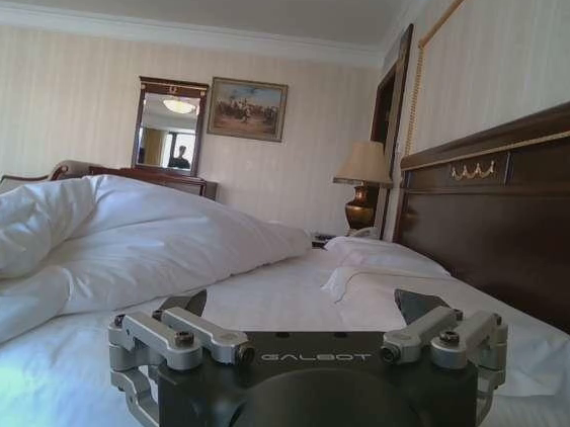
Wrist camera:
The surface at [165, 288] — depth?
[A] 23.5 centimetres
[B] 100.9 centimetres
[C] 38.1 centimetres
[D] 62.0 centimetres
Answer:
B
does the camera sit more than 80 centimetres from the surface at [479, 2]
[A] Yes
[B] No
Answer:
A
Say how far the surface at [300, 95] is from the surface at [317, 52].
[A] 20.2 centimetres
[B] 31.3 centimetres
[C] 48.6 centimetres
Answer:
C
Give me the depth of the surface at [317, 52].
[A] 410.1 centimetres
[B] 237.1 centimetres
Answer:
A
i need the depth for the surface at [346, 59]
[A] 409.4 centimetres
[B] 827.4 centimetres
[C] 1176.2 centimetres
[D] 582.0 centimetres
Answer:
A
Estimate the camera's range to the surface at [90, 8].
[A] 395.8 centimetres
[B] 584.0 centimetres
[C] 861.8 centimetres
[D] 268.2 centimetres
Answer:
A
